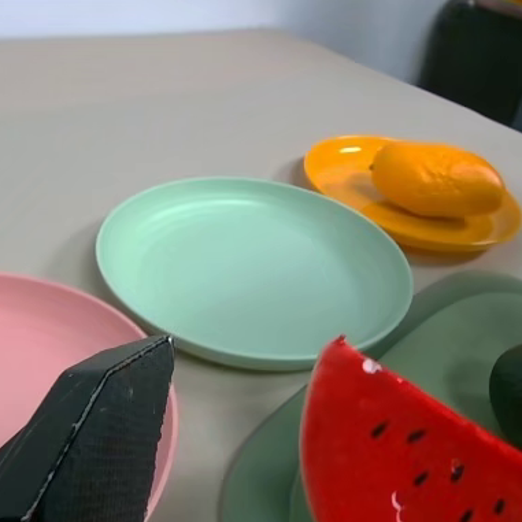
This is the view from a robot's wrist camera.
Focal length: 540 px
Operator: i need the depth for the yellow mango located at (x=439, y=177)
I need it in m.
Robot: 0.421
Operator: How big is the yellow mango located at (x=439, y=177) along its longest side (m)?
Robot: 0.110
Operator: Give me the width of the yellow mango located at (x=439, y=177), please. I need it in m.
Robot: 0.060
